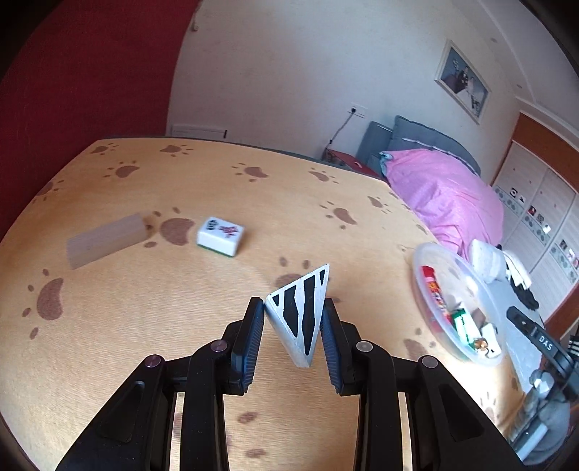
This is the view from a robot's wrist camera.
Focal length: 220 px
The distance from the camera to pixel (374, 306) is 8.6 in.
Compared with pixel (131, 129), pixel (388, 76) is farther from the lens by 28.0 in.
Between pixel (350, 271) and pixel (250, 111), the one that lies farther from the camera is pixel (250, 111).
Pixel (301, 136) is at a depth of 61.0 in.
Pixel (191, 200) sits 10.0 in from the camera.
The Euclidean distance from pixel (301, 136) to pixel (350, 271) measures 61.4 in.
